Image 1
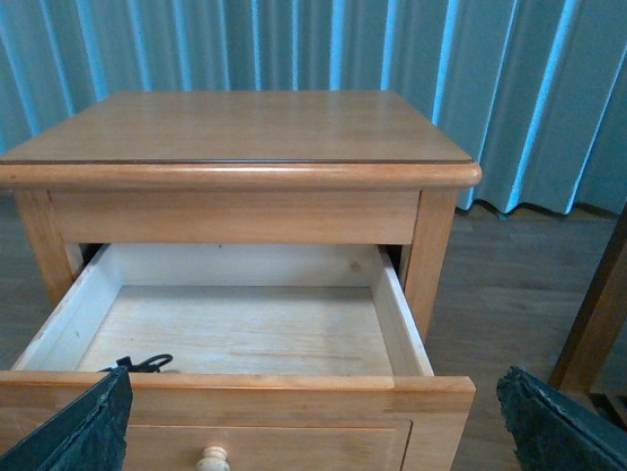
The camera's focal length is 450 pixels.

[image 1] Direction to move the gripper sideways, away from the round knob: right.
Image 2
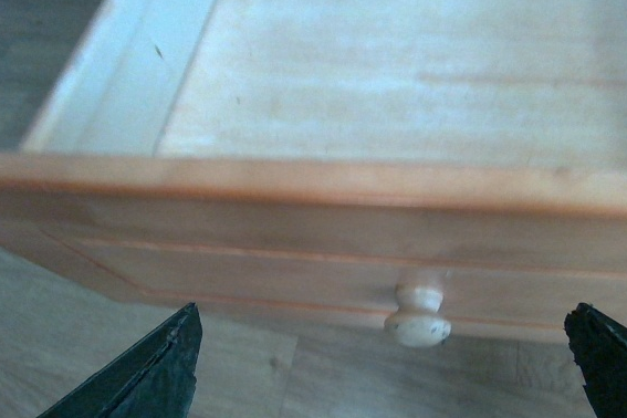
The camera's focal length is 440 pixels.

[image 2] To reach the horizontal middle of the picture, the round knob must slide left.
